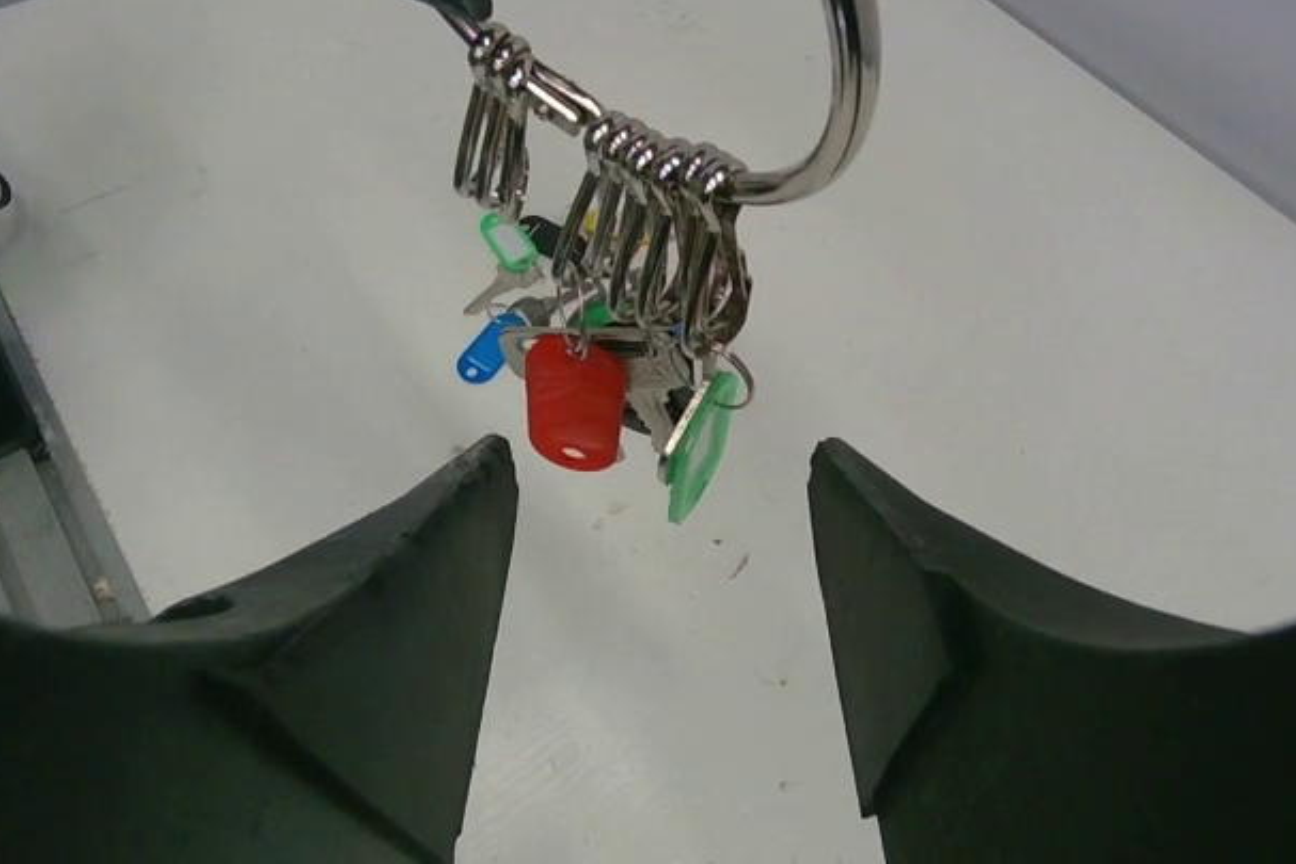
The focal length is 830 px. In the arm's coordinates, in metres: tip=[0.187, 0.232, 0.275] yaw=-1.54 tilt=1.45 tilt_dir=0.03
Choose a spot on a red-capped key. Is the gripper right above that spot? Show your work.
Red-capped key: pixel (575, 393)
Going straight down, the gripper lands at: (624, 710)
Offset right in the image ≈ -0.018 m
Offset up in the image ≈ 0.023 m
Image right, in the arm's axes = (cos(yaw), sin(yaw)) = (cos(-1.54), sin(-1.54)) = (0.031, -1.000)
Image up, in the arm's axes = (-sin(yaw), cos(yaw)) = (1.000, 0.031)
Move = offset right × image right + offset up × image up = -0.018 × (0.031, -1.000) + 0.023 × (1.000, 0.031) = (0.022, 0.019) m
Goal = tip + move = (0.187, 0.232) + (0.022, 0.019) = (0.209, 0.251) m
Length of the move = √(0.022² + 0.019²) = 0.029 m
Lined up (within 0.02 m)? 0.029 ≥ 0.02, so no
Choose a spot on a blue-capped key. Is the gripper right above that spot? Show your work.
Blue-capped key: pixel (481, 363)
Going straight down, the gripper lands at: (624, 710)
Offset right in the image ≈ -0.085 m
Offset up in the image ≈ 0.174 m
Image right, in the arm's axes = (cos(yaw), sin(yaw)) = (cos(-1.54), sin(-1.54)) = (0.031, -1.000)
Image up, in the arm's axes = (-sin(yaw), cos(yaw)) = (1.000, 0.031)
Move = offset right × image right + offset up × image up = -0.085 × (0.031, -1.000) + 0.174 × (1.000, 0.031) = (0.171, 0.090) m
Goal = tip + move = (0.187, 0.232) + (0.171, 0.090) = (0.358, 0.322) m
Length of the move = √(0.171² + 0.090²) = 0.193 m
Lined up (within 0.02 m)? 0.193 ≥ 0.02, so no
